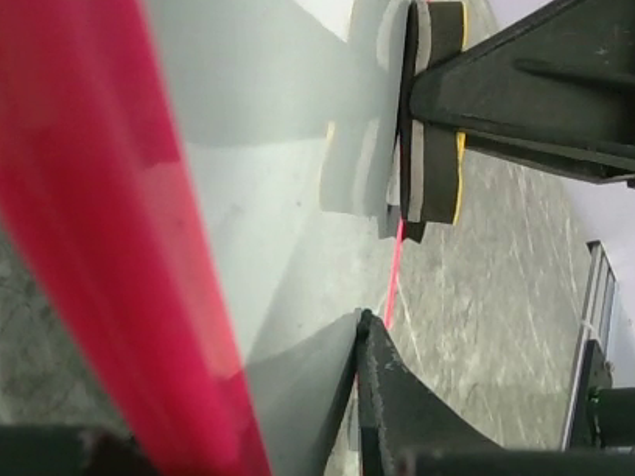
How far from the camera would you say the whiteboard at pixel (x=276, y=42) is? Approx. 8.7 centimeters
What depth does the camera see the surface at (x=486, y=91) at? Approx. 19.0 centimeters
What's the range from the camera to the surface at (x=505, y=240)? Approx. 57.1 centimeters
